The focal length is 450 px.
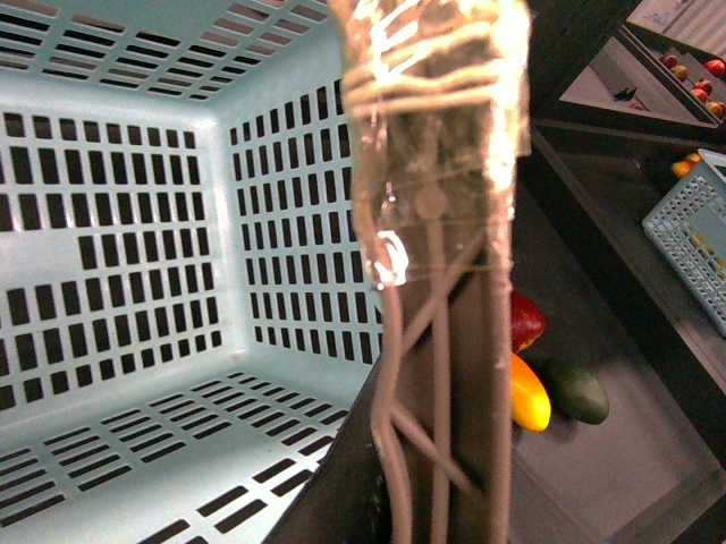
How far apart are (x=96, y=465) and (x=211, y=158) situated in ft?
0.70

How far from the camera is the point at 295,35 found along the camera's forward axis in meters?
0.25

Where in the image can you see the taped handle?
(437, 169)

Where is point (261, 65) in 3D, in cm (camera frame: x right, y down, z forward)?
(-6.2, -13.0, 27.5)

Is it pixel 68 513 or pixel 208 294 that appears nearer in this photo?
pixel 68 513

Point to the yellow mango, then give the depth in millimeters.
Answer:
(526, 390), 524 millimeters

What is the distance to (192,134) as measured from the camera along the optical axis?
1.066 feet

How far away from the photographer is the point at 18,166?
258mm

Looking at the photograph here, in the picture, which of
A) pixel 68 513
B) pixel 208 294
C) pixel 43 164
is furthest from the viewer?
pixel 208 294

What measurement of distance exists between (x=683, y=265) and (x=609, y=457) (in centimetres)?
53.6

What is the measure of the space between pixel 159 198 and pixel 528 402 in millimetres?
440

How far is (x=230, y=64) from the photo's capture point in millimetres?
268

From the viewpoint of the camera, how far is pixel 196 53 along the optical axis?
0.821ft

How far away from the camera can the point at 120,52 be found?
236mm

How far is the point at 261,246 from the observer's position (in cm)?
33.6

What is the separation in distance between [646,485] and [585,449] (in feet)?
0.35

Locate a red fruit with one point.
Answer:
[522,319]

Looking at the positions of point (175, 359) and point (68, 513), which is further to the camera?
point (175, 359)

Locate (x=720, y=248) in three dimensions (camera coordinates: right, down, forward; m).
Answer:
(0.698, -0.057, 0.874)

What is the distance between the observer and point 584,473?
22.59 inches
